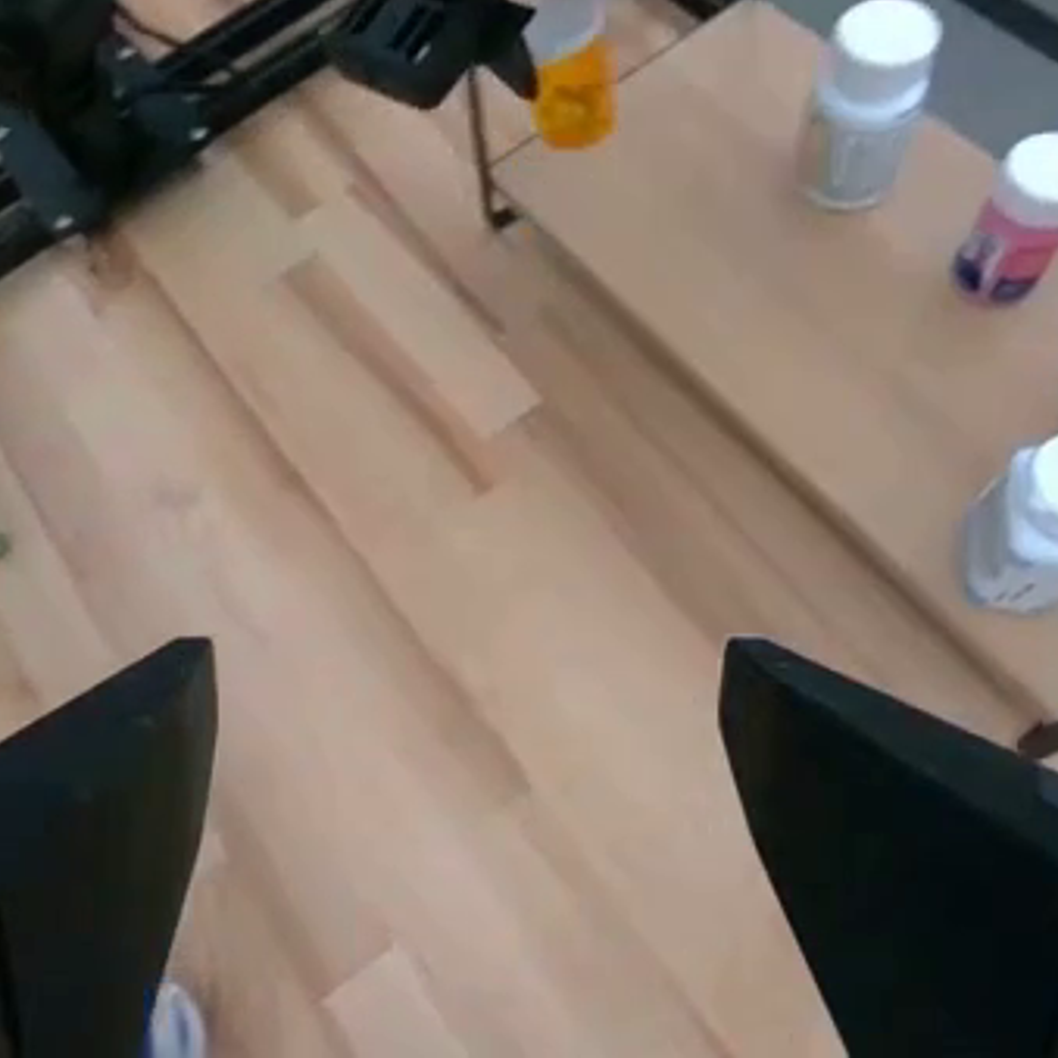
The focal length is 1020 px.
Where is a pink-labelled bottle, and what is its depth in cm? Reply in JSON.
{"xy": [1056, 163], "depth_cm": 43.0}
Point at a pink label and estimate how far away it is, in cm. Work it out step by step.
Location: (1006, 251)
Opposite edges: (970, 231), (1044, 273)
Span in the image = √((1044 − 970)² + (273 − 231)²) = 85 px
Actual span ≈ 3.9 cm
Distance from the camera = focal length × actual span / span in the image = 1020 × 3.9 / 85 = 46.8 cm
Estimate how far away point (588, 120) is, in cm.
48.1
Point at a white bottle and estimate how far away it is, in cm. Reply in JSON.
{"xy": [1056, 513], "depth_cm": 36.4}
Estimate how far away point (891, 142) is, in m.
0.493
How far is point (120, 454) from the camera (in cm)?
60.8
